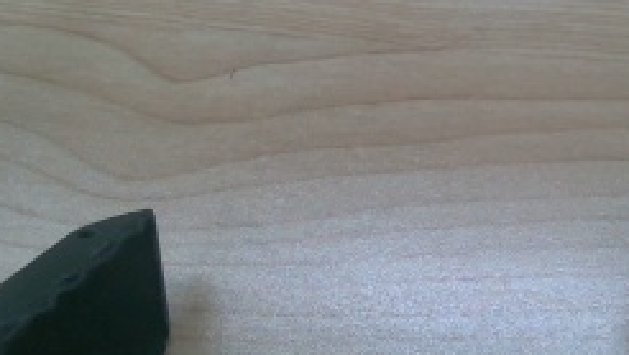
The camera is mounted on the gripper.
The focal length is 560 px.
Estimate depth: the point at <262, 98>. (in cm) 12.3 centimetres.
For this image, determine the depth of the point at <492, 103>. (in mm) 115 millimetres.
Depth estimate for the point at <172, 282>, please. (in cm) 10.6 centimetres.
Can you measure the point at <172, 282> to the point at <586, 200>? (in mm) 80 millimetres.
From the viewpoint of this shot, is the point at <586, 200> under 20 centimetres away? Yes.
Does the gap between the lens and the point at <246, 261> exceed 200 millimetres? No.
